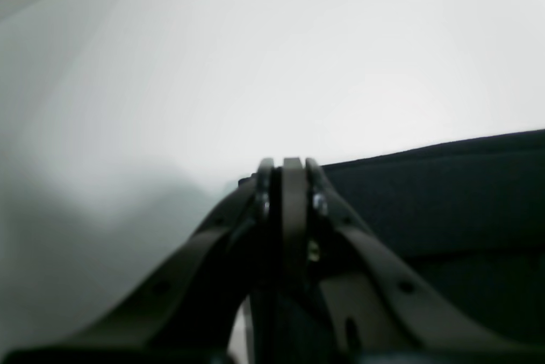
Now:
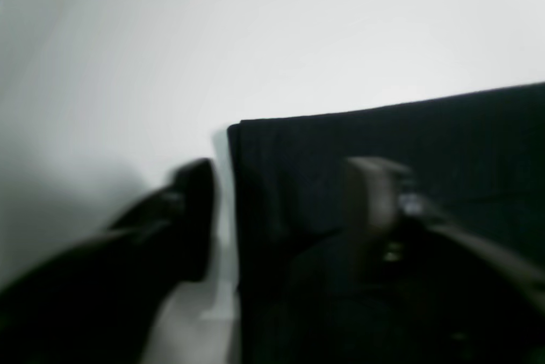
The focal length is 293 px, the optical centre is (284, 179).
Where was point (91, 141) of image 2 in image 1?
[91, 201]
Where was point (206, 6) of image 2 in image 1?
[206, 62]
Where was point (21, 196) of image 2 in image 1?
[19, 260]
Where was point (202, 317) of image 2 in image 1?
out of view
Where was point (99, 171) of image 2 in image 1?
[99, 232]
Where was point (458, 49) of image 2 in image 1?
[463, 104]
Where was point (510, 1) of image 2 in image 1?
[513, 55]
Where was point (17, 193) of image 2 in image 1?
[15, 256]
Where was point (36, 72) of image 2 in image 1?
[35, 129]
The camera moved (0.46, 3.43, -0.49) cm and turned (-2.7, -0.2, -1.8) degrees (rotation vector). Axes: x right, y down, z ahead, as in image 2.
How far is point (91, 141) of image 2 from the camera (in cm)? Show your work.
Same point in image 1: (91, 201)
Lens distortion: small
Corrected for the turn = (91, 201) rotated by (2.7, 0.2, 1.8) degrees = (92, 181)
Shift in y = 181 - 141 = 40 px
Pixels from centre = 181 - 179 = 2 px
Depth = (focal length * move down - pixels from centre * move ahead) / shift = (293 * 3.43 - 2 * (-0.49)) / 40 = (1004.99 - (-0.98)) / 40 = 1005.97 / 40 = 25.1 cm
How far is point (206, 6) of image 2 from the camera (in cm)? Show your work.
Same point in image 1: (206, 62)
Lens distortion: small
Corrected for the turn = (206, 62) rotated by (2.7, 0.2, 1.8) degrees = (210, 43)
Shift in y = 43 - 6 = 37 px
Pixels from centre = 43 - 179 = -136 px
Depth = (focal length * move down - pixels from centre * move ahead) / shift = (293 * 3.43 - (-136) * (-0.49)) / 37 = (1004.99 - 66.64) / 37 = 938.35 / 37 = 25.4 cm
